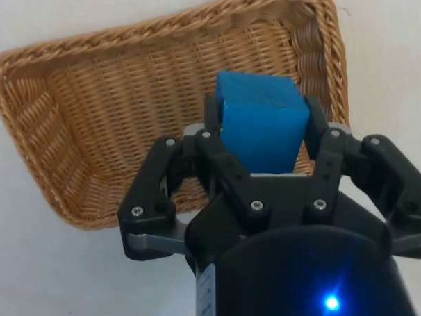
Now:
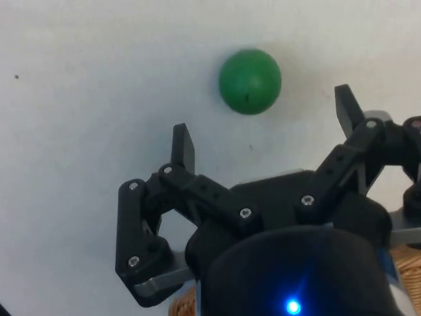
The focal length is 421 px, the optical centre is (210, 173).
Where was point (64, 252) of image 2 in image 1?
out of view
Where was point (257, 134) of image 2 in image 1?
out of view
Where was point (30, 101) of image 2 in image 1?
out of view
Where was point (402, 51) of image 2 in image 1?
out of view
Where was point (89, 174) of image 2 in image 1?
out of view
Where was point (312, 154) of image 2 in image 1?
out of view
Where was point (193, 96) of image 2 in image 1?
out of view
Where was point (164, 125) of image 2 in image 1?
out of view
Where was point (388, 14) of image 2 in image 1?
out of view
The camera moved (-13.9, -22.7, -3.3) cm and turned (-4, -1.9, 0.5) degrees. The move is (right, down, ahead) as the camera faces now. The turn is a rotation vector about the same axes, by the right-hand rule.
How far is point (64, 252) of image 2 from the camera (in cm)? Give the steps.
Same point in image 1: out of view, so can't triangulate
Estimated depth ≈ 44.0 cm
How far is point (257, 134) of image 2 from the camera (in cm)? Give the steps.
Same point in image 1: out of view, so can't triangulate
Estimated depth ≈ 34.4 cm
